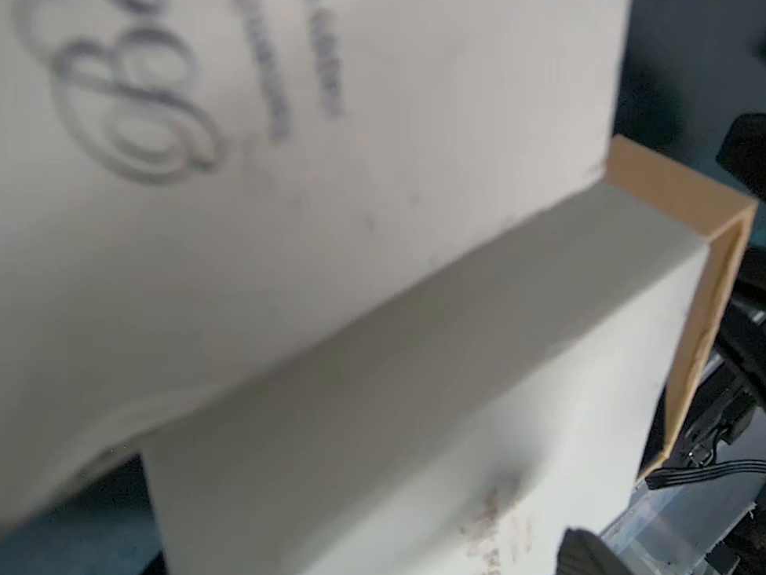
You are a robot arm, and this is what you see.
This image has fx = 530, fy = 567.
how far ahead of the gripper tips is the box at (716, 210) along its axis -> roughly 0.023 meters
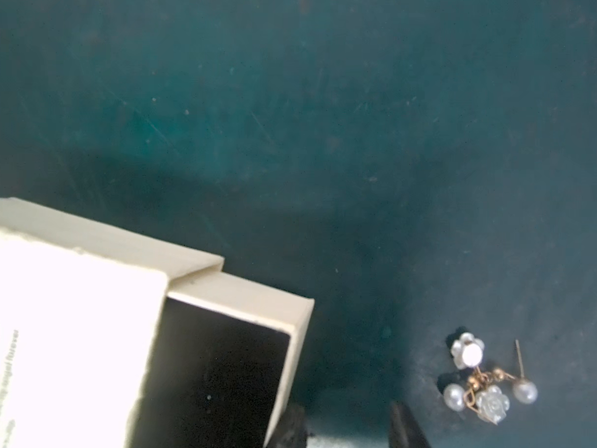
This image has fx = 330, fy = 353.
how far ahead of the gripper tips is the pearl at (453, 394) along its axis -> roughly 0.019 meters
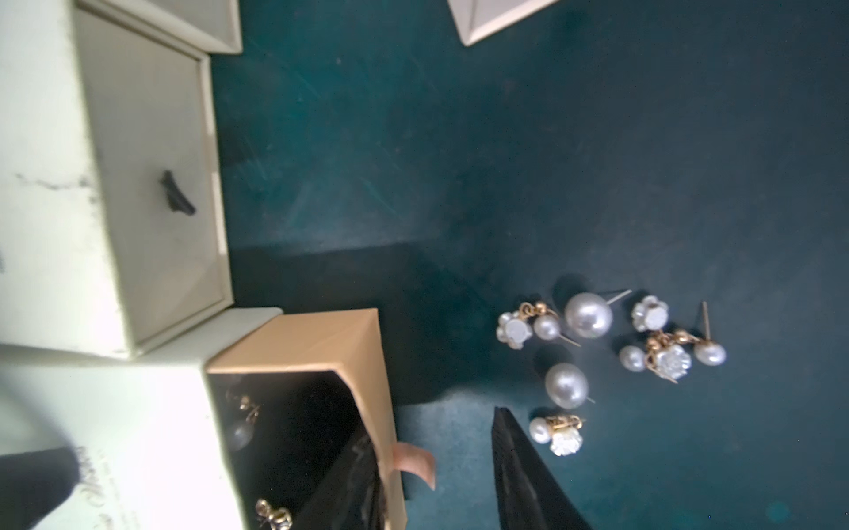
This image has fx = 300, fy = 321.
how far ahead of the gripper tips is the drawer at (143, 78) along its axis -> roughly 0.026 meters
